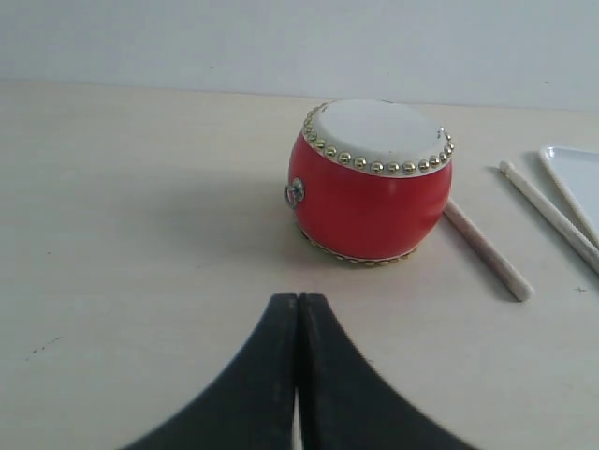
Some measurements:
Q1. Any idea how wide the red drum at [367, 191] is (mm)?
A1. About 133 millimeters.

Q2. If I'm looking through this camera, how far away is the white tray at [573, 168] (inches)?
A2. About 23 inches.

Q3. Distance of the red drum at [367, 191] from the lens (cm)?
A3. About 34 centimeters.

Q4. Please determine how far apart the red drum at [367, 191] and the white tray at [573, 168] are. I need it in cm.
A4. About 39 centimeters.

